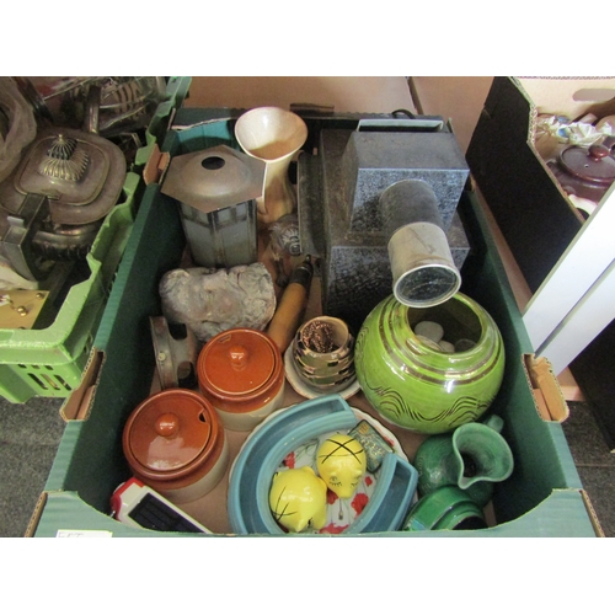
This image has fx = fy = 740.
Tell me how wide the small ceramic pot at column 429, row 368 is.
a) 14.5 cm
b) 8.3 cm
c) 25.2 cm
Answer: a) 14.5 cm
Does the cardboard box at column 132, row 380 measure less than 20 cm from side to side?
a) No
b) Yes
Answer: a) No
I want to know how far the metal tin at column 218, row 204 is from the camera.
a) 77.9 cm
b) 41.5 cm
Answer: a) 77.9 cm
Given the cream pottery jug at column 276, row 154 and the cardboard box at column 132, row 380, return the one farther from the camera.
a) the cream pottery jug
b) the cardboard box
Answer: a) the cream pottery jug
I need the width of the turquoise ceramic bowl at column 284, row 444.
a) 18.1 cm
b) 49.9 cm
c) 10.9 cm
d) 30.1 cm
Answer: a) 18.1 cm
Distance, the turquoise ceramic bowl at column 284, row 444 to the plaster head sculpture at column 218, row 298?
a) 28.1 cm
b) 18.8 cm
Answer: b) 18.8 cm
